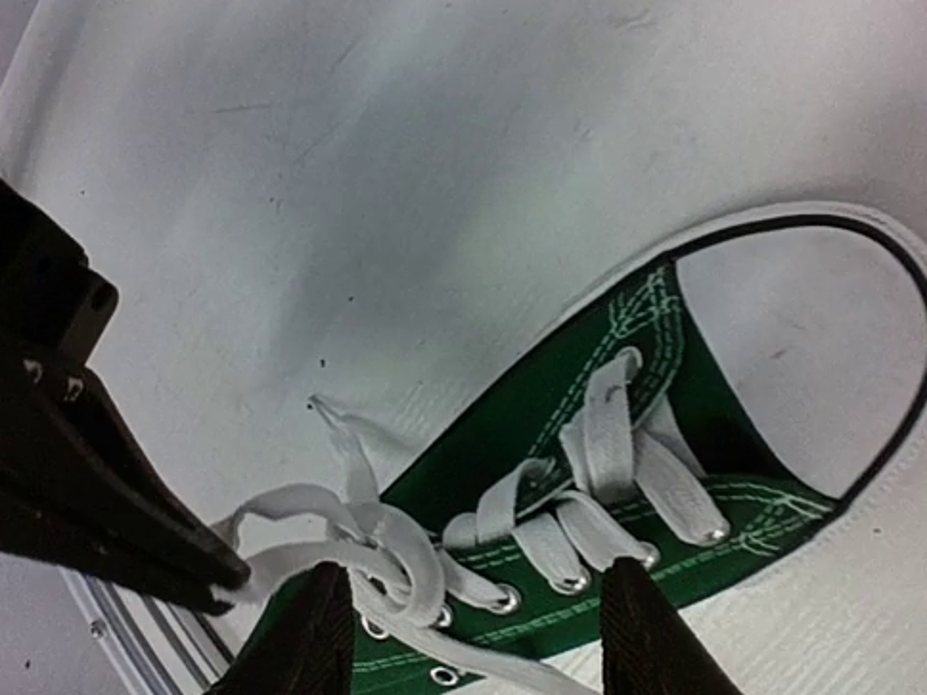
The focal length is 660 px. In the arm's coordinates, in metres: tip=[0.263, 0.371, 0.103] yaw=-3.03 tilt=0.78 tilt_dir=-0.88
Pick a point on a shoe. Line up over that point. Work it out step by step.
Shoe: pixel (711, 414)
Spot straight below the gripper: (591, 519)
Offset right in the image: about 0.025 m
Offset up in the image: about 0.022 m
Image right, in the arm's axes = (cos(yaw), sin(yaw)) = (cos(-3.03), sin(-3.03)) = (-0.994, -0.111)
Image up, in the arm's axes = (-sin(yaw), cos(yaw)) = (0.111, -0.994)
Move = offset right * image right + offset up * image up = 0.025 * (-0.994, -0.111) + 0.022 * (0.111, -0.994) = (-0.022, -0.025) m
Goal = tip + move = (0.263, 0.371) + (-0.022, -0.025) = (0.241, 0.346) m
Length of the move = sqrt((-0.022)^2 + (-0.025)^2) = 0.033 m
Already lined up (within 0.02 m)? 0.033 >= 0.02, so no
